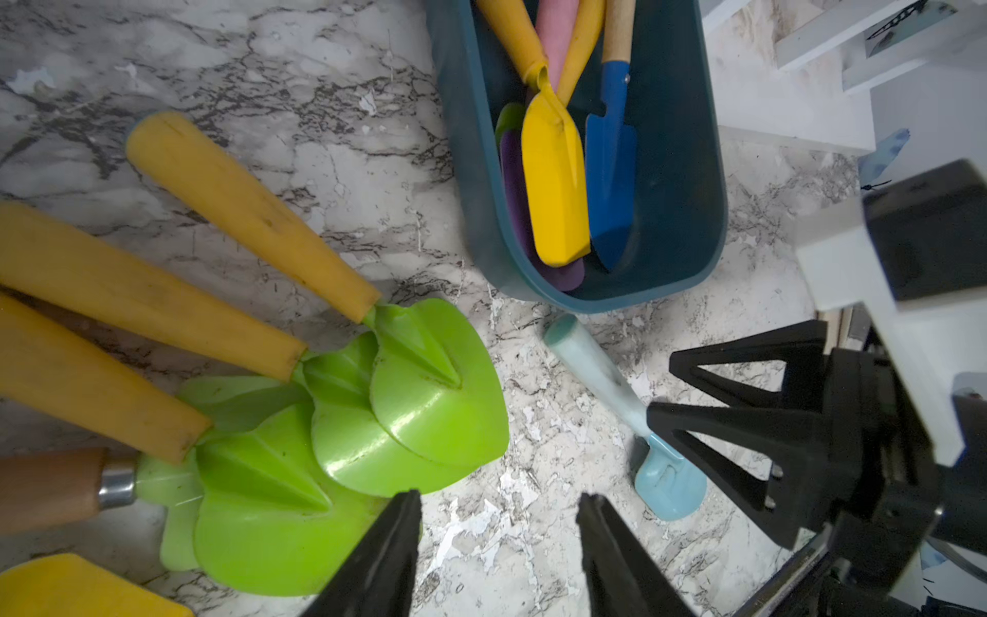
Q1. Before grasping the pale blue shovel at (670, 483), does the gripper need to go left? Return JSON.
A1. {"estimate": false}

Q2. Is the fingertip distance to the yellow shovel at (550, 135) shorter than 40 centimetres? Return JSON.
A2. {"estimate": true}

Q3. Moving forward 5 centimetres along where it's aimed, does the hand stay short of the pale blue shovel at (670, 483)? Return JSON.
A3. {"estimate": true}

